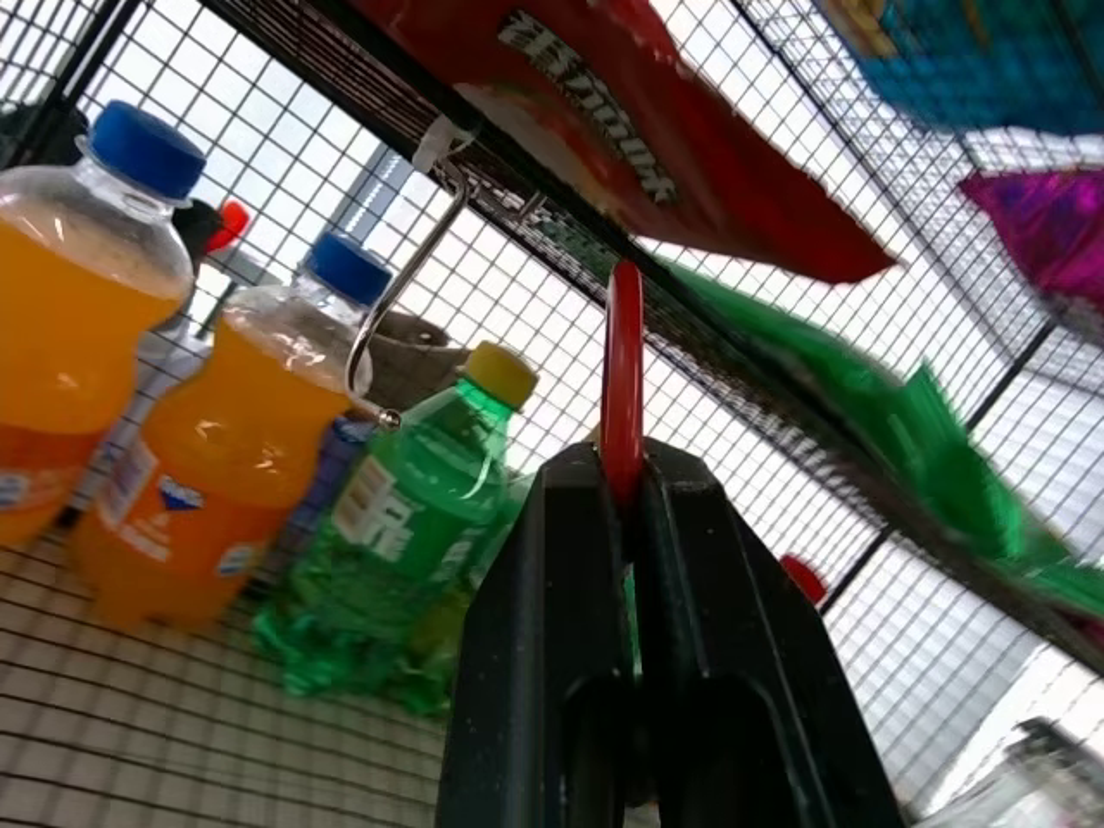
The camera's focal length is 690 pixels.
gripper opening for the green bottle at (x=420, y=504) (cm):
6.1
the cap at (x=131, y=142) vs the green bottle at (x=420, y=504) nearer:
cap
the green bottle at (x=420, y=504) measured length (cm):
17.7
